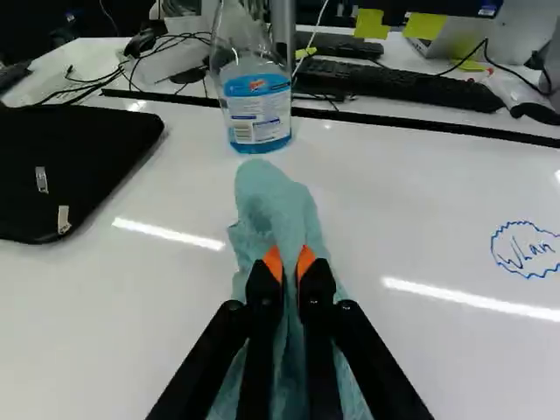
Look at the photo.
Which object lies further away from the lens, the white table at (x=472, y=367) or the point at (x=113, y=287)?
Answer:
The farther one is the point at (x=113, y=287).
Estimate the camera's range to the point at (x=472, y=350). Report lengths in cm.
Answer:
It's 19cm away.
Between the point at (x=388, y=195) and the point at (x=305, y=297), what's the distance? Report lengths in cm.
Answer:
Looks like 24cm.
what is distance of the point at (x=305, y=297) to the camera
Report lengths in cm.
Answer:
Roughly 12cm from the viewpoint.
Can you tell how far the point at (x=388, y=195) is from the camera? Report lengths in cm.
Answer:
I'd say 31cm.
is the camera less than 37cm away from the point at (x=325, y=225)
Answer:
yep
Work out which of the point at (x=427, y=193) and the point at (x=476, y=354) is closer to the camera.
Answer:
It's the point at (x=476, y=354).
